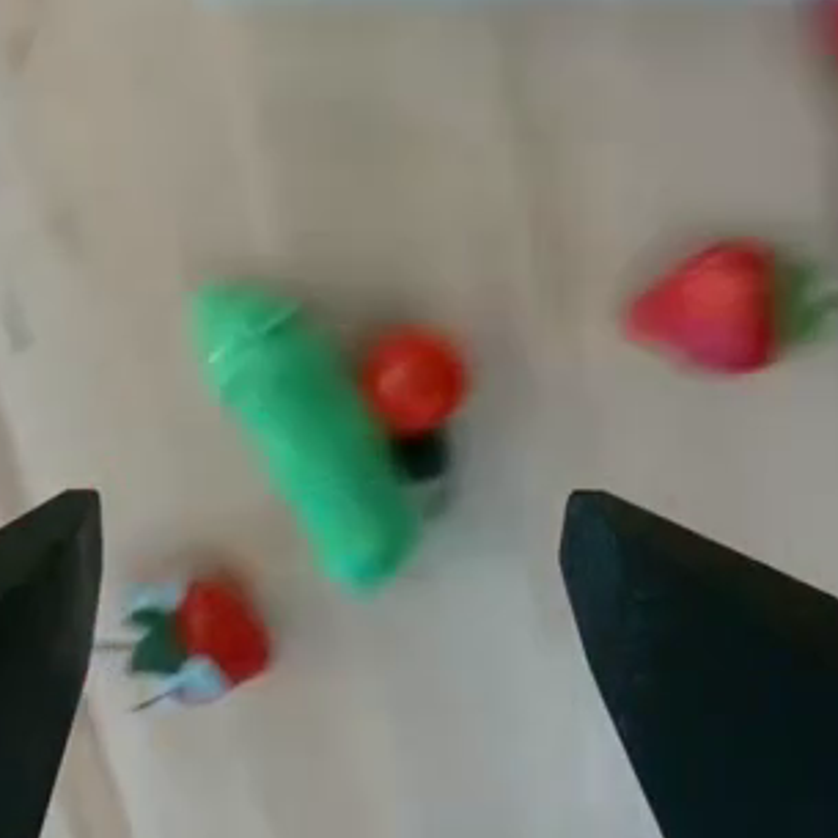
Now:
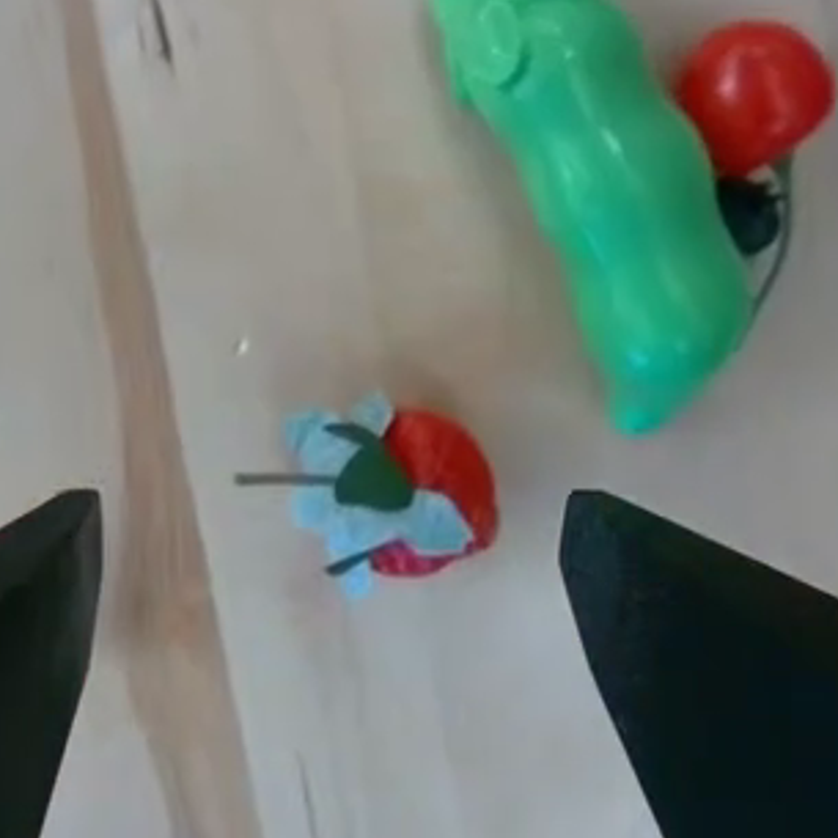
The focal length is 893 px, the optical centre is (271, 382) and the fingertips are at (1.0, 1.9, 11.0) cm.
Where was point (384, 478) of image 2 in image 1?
[164, 651]
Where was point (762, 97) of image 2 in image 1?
[414, 390]
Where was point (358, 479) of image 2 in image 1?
[145, 654]
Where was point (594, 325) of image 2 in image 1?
[310, 537]
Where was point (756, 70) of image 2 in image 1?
[405, 377]
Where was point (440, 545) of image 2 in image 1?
[207, 692]
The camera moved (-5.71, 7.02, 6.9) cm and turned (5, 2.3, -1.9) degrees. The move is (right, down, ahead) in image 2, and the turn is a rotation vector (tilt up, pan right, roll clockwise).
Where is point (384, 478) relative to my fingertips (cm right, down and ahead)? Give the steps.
Same point in image 1: (164, 651)
Lens distortion: small
With the camera's turn undone = (164, 651) rotated by (-5, -2.3, 1.9) degrees = (113, 736)
Shift in x = 113 - 384 = -271 px
Pixels from centre = 113 - 271 = -158 px
Depth = (focal length * move right - pixels from centre * move ahead) / shift = (893 * (-5.71) - (-158) * 6.9) / (-271) = (-5099.03 - (-1090.2)) / (-271) = -4008.83 / (-271) = 14.8 cm
Right of the camera = (x - centre x) * depth / focal length = (384 - 271) * 14.8 / 893 = 1.9 cm
Down from the camera = (y - centre y) * depth / focal length = (478 - 382) * 14.8 / 893 = 1.6 cm
From the fingertips = (right, down, depth) - fingertips = (1.9, 1.6, 14.8) - (1.0, 1.9, 11.0) = (0.9, -0.3, 3.8) cm
Between the fingers? no
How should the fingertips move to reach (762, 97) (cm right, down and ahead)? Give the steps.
Same point in image 1: (414, 390)
Lens distortion: small
With the camera's turn undone = (414, 390) rotated by (-5, -2.3, 1.9) degrees = (376, 472)
Shift in x = 376 - 762 = -386 px
Pixels from centre = 376 - 271 = 105 px
Depth = (focal length * move right - pixels from centre * move ahead) / shift = (893 * (-5.71) - 105 * 6.9) / (-386) = (-5099.03 - 724.5) / (-386) = -5823.53 / (-386) = 15.1 cm
Right of the camera = (x - centre x) * depth / focal length = (762 - 271) * 15.1 / 893 = 8.3 cm
Down from the camera = (y - centre y) * depth / focal length = (97 - 382) * 15.1 / 893 = -4.8 cm
From the fingertips = (right, down, depth) - fingertips = (8.3, -4.8, 15.1) - (1.0, 1.9, 11.0) = (7.3, -6.7, 4.1) cm
Between the fingers? no
